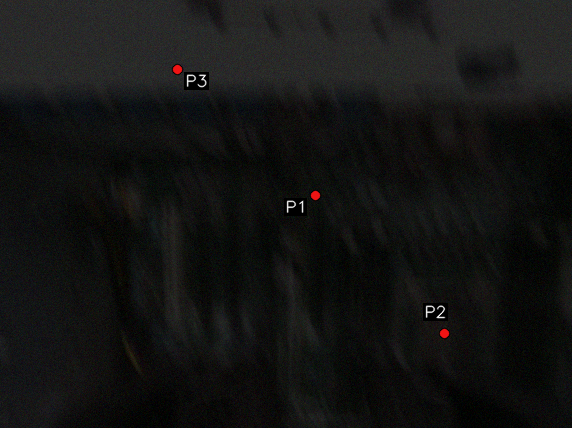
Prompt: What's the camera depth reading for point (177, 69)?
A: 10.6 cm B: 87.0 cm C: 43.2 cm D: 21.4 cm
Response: A

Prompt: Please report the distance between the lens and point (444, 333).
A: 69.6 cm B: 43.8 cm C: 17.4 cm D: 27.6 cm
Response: D

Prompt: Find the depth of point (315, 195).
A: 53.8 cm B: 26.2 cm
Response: B

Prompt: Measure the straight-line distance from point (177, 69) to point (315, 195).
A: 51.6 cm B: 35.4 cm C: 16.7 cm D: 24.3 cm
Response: C

